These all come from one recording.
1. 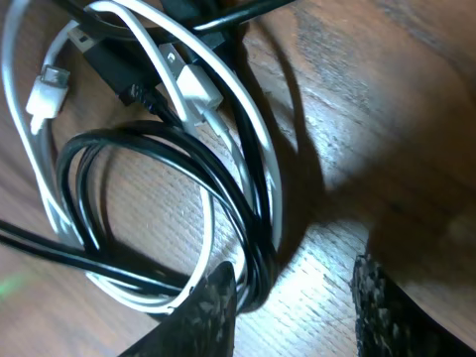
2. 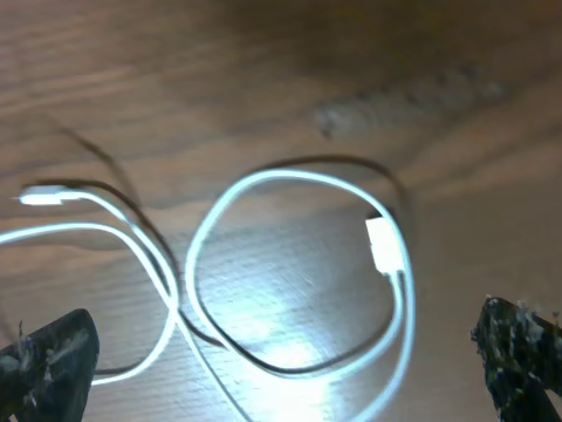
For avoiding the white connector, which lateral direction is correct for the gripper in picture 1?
right

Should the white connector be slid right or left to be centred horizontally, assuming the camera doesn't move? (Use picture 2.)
left

